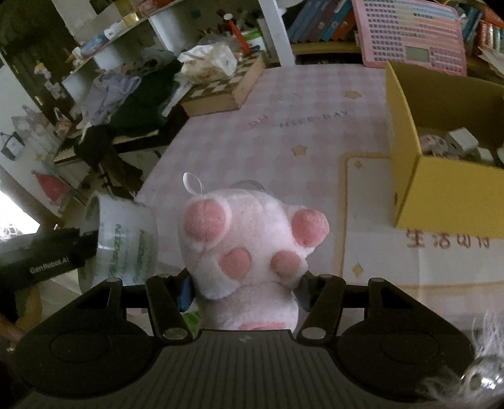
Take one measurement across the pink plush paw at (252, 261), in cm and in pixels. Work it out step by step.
True span: about 5.8 cm
Edge pixels: (180, 247), (305, 272)
Span in pixels = sqrt((305 - 180)^2 + (272 - 247)^2) = 127 px
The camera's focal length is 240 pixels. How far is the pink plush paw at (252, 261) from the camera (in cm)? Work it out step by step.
Distance from the camera = focal length * true span / span in pixels = 240 * 5.8 / 127 = 11.0 cm
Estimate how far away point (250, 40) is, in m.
0.585
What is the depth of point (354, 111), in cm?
37.5
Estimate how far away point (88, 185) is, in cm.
202.7
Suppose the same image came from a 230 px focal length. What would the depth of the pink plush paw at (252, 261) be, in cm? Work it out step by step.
Distance from the camera = focal length * true span / span in pixels = 230 * 5.8 / 127 = 10.5 cm
